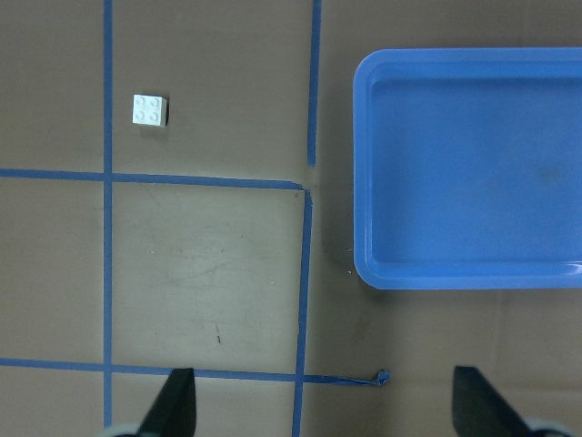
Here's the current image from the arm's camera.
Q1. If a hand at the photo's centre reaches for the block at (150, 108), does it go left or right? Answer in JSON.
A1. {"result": "left"}

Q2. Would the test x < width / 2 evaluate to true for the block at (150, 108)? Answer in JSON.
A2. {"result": "yes"}

